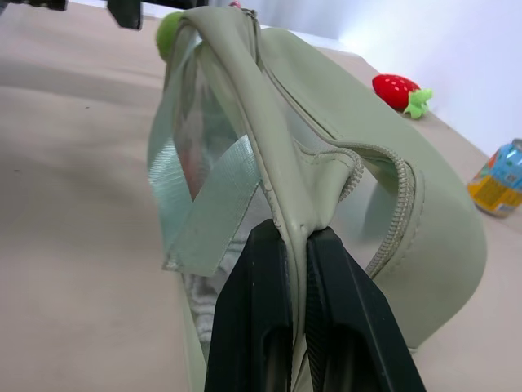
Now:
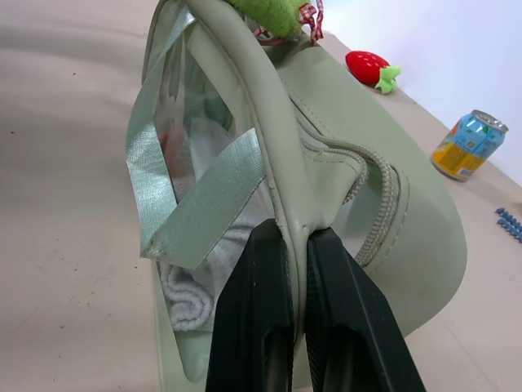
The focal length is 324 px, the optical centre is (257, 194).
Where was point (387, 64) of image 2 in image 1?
[417, 88]
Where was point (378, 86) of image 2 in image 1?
[408, 111]
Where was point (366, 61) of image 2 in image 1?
[394, 85]
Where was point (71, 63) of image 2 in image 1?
[88, 95]
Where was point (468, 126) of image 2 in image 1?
[508, 158]
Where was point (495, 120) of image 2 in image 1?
out of view
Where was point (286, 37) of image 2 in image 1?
moved
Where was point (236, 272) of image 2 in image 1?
on the gripper
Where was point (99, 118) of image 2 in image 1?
[107, 151]
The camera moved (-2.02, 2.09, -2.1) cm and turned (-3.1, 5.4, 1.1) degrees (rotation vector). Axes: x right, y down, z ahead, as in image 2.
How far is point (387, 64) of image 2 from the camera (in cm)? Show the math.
Same point in image 1: (417, 88)
Lens distortion: small
With the camera's turn undone = (417, 88) rotated by (3.1, -5.4, -1.1) degrees = (381, 70)
Disparity in x = 381 - 387 = -6 px, too small to triangulate
Depth ≈ 64.9 cm
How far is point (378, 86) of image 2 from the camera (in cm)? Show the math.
Same point in image 1: (408, 111)
Lens distortion: small
With the camera's turn undone = (408, 111) rotated by (3.1, -5.4, -1.1) degrees = (373, 93)
Disparity in y = 93 - 86 = 7 px, too small to triangulate
Depth ≈ 65.4 cm
